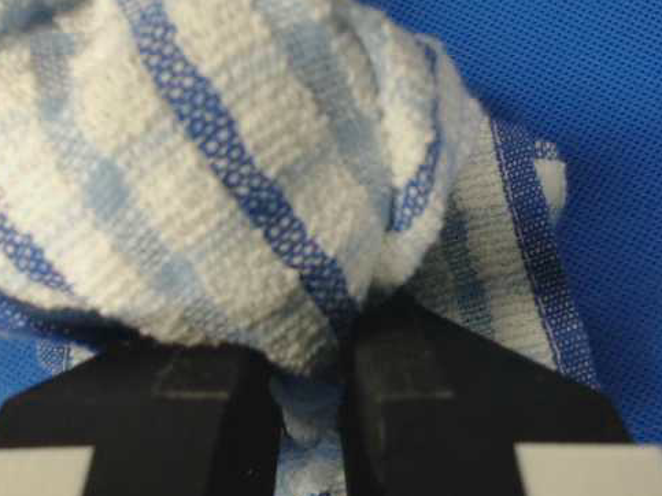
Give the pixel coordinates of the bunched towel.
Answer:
(193,134)

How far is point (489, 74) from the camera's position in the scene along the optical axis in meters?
0.163

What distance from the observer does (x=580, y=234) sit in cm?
16.1

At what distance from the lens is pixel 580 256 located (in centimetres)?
16.1

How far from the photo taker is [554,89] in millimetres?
162
